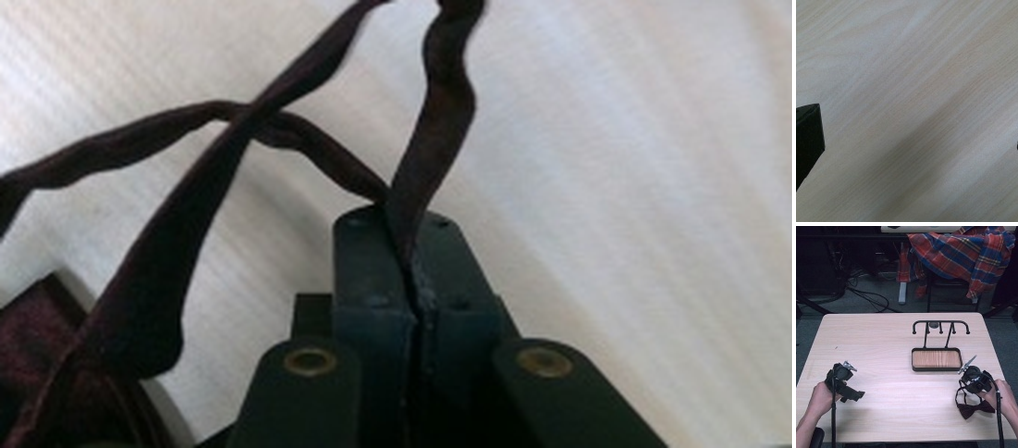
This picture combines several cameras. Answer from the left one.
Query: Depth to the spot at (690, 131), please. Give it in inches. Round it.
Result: 6 in
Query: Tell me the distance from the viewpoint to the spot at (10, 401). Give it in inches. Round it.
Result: 4 in
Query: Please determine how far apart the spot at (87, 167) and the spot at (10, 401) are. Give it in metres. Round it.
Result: 0.04 m
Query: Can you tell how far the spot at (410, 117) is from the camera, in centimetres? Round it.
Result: 13 cm
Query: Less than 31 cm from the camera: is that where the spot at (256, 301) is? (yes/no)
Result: yes
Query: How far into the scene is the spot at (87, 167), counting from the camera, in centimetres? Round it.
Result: 12 cm
